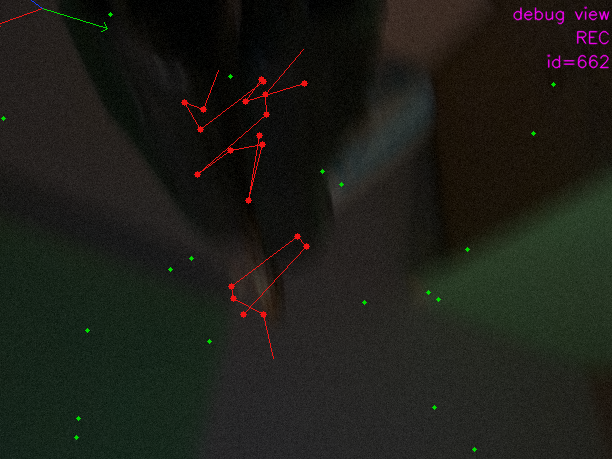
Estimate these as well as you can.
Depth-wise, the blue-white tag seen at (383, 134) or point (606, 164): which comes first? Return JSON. {"estimate": "blue-white tag seen at (383, 134)"}
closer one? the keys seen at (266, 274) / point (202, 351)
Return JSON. {"estimate": "keys seen at (266, 274)"}
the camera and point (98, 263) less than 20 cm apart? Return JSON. {"estimate": false}
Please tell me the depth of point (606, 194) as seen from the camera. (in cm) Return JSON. {"estimate_cm": 50.0}
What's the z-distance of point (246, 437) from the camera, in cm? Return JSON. {"estimate_cm": 45.3}
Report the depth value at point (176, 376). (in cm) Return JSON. {"estimate_cm": 43.5}
